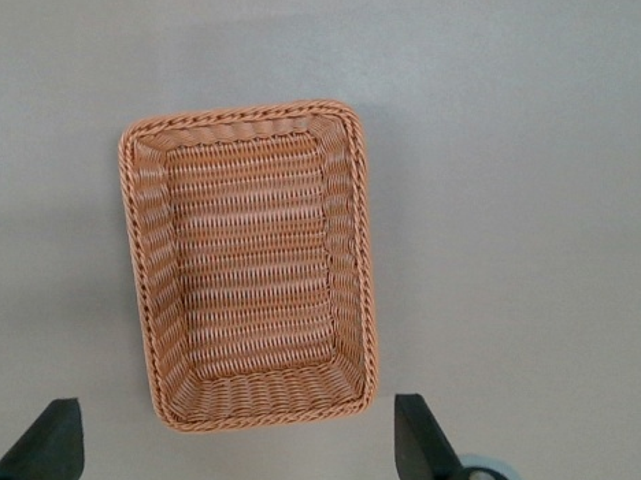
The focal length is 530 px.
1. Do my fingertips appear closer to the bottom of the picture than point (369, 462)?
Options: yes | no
no
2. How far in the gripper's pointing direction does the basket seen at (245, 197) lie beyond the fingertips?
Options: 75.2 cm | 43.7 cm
43.7 cm
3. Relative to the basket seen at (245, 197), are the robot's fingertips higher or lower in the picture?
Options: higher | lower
lower
